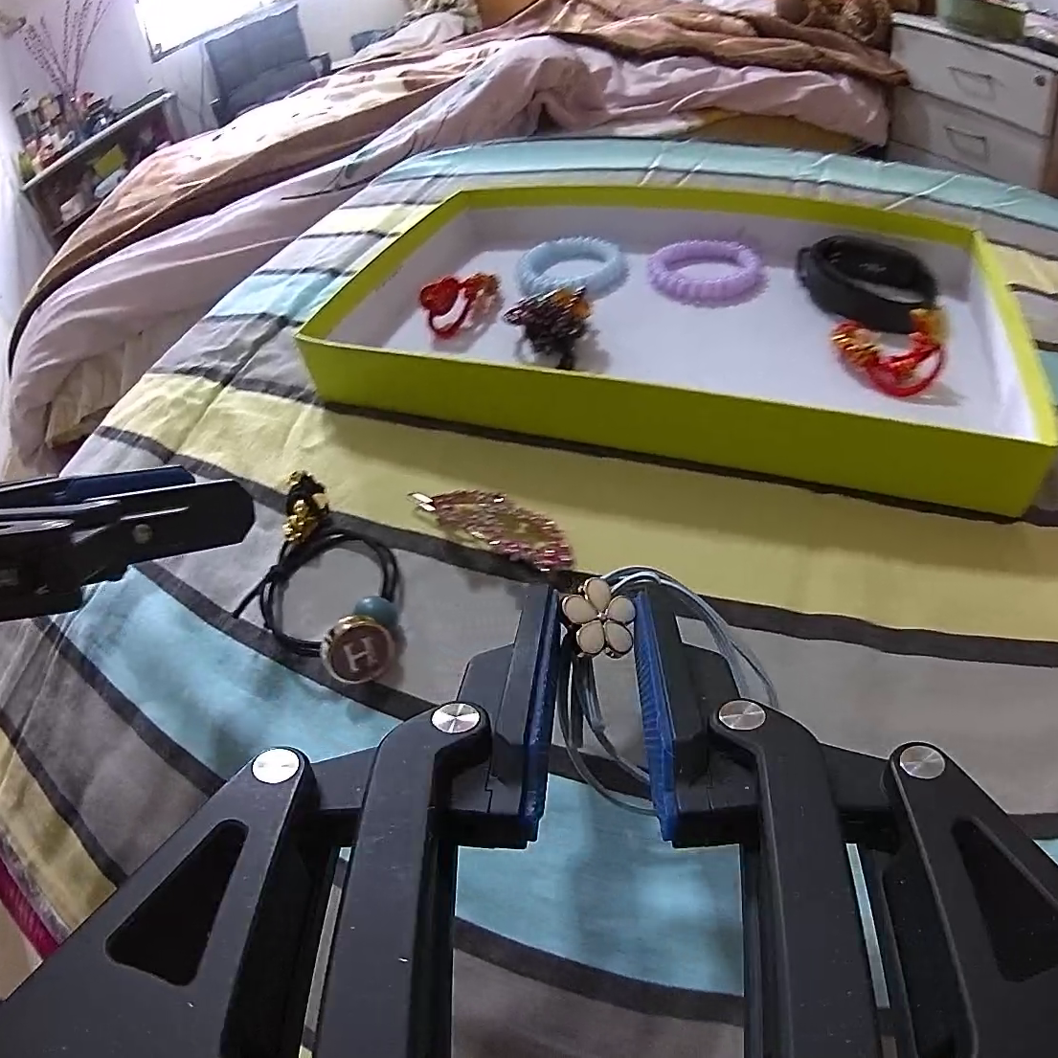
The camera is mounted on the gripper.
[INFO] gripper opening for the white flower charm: 0.013 m.
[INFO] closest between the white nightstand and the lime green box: The lime green box.
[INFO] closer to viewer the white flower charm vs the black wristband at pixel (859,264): The white flower charm.
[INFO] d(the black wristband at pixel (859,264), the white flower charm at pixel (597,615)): 0.215 m.
